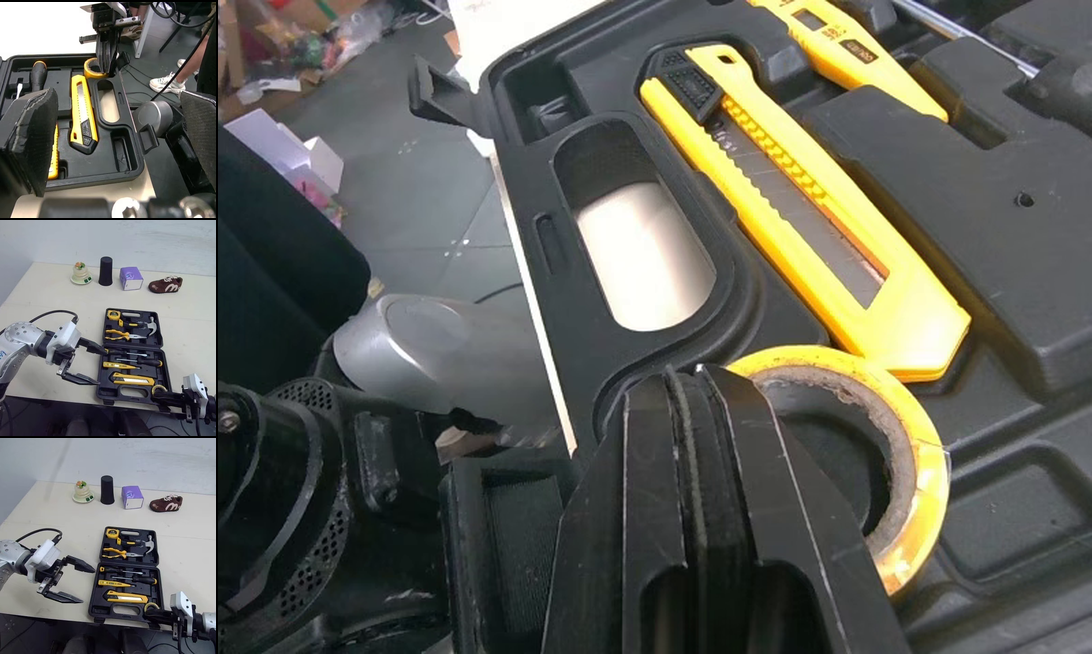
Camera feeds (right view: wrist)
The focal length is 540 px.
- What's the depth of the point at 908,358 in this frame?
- The point at 908,358 sits about 94mm away.
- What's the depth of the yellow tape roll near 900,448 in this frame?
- The yellow tape roll near 900,448 sits about 83mm away.
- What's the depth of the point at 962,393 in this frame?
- The point at 962,393 sits about 93mm away.
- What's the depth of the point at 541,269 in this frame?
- The point at 541,269 sits about 134mm away.
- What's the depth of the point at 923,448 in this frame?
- The point at 923,448 sits about 82mm away.
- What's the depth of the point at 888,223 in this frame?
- The point at 888,223 sits about 113mm away.
